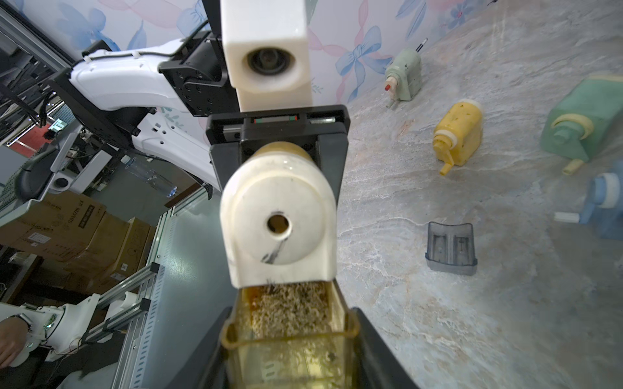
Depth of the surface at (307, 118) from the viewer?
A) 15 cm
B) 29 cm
A)
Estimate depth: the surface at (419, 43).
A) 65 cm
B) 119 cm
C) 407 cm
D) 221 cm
A)
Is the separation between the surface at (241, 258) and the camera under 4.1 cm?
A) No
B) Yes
A)
